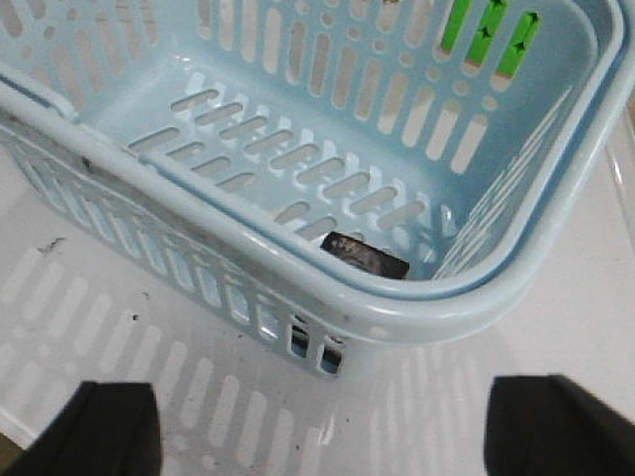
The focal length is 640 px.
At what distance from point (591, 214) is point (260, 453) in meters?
0.29

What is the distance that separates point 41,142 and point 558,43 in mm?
249

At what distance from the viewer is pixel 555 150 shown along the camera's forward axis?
0.25 metres

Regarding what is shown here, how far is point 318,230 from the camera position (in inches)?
16.96

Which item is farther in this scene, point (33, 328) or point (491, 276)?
point (33, 328)

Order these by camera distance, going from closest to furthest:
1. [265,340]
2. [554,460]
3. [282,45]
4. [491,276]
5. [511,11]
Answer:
[554,460] < [491,276] < [511,11] < [265,340] < [282,45]

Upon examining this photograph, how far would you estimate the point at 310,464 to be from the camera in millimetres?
364

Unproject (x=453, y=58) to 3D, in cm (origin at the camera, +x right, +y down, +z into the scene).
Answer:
(7.8, -10.4, 37.8)

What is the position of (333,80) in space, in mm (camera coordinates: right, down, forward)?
(11, -107, 441)

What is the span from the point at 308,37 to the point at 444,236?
15.9 cm

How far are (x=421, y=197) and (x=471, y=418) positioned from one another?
0.15 meters

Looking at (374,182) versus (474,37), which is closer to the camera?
(474,37)

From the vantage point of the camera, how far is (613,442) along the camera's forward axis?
0.280 feet

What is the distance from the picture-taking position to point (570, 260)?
449 millimetres

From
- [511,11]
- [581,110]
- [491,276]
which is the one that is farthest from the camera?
[511,11]

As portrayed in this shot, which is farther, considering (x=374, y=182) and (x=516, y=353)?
(x=374, y=182)

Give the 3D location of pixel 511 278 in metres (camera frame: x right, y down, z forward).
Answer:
(0.066, 0.014, 0.220)

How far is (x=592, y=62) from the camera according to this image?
0.968 ft

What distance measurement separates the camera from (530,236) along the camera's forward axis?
231mm

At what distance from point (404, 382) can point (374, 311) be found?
19.9cm

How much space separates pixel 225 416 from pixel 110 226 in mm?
128

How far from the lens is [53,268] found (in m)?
0.41

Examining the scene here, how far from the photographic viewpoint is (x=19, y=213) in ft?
1.40
